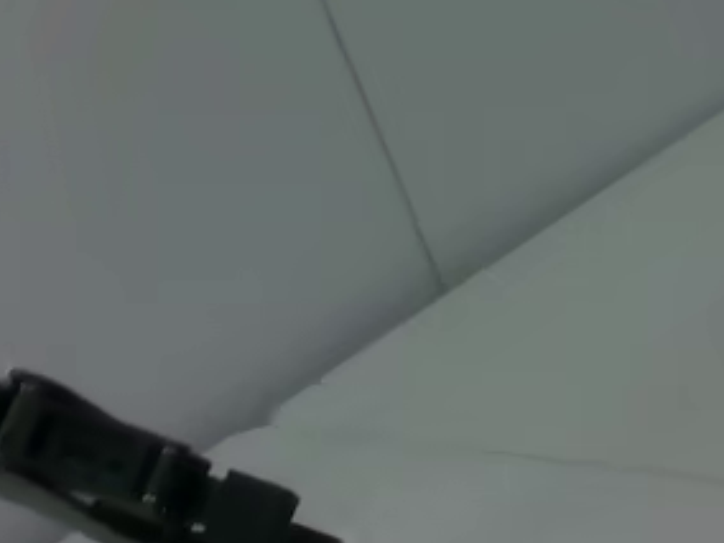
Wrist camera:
How far from the camera would you say the spot at (x=268, y=141) is (centimetres)?
105.6 centimeters.
How far does the spot at (x=258, y=304) lie from the point of view of this shot (centimetres)?
104.8 centimeters.
The spot at (x=302, y=131) is less than 61 centimeters from camera, true?
No.
From where this photo was taken, how far away is the spot at (x=615, y=215) (centimetres)?
111.5 centimeters.
The spot at (x=256, y=85) vs the spot at (x=347, y=503), which is nearer the lens?
The spot at (x=347, y=503).
Find the depth of the spot at (x=679, y=253). (in centimetres)
97.5 centimeters.
